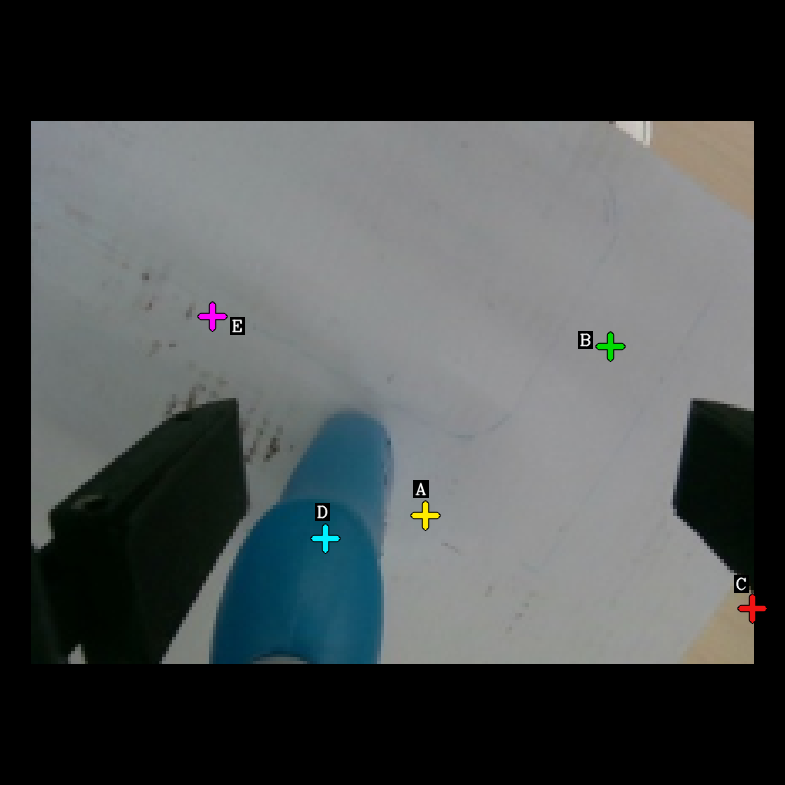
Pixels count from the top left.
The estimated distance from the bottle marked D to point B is 8.7 in.
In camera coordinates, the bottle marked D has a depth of 6.1 in.
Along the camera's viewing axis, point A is 12.4 in out.
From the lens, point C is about 12.9 in away.
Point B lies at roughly 11.6 in from the camera.
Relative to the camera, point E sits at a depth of 11.7 in.
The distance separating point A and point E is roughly 7.0 in.
